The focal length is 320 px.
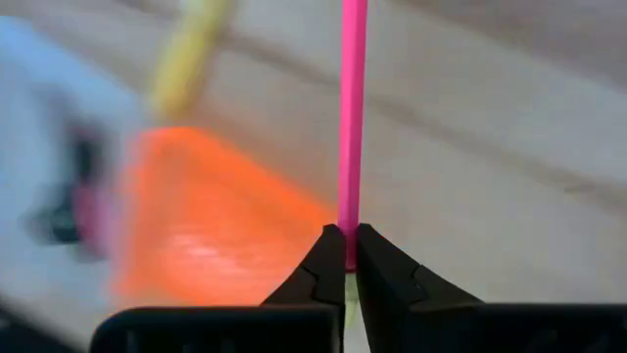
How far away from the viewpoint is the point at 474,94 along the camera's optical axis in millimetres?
136

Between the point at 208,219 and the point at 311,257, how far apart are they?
157mm

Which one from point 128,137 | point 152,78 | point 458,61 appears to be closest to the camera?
point 458,61

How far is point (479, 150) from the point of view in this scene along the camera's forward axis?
0.483ft

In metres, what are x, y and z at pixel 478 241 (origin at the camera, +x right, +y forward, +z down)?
(0.088, 0.171, 0.034)

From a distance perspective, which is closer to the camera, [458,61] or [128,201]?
[458,61]

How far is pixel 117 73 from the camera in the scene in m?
0.180

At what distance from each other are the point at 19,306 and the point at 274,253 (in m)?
0.400

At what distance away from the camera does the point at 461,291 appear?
0.063m

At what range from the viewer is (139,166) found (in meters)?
0.212

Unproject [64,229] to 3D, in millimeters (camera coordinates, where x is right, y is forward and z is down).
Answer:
(-222, 276, 44)

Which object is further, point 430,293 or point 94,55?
point 94,55

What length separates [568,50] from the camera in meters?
0.120

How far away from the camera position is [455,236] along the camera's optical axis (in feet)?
0.569

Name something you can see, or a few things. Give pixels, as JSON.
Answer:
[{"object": "pink pen", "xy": [352, 118]}]

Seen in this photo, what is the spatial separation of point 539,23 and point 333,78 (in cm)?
8.3

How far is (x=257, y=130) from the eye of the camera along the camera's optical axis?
0.174m

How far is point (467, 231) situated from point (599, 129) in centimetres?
7.2
